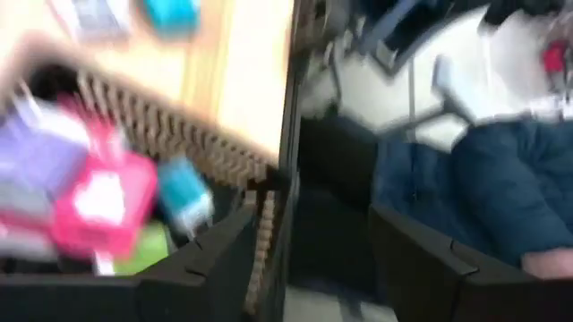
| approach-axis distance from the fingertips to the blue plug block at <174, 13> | 14 cm |
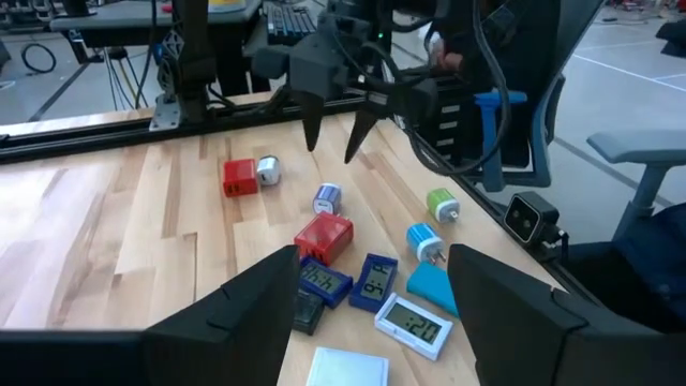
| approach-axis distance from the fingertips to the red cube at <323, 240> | 24 cm |
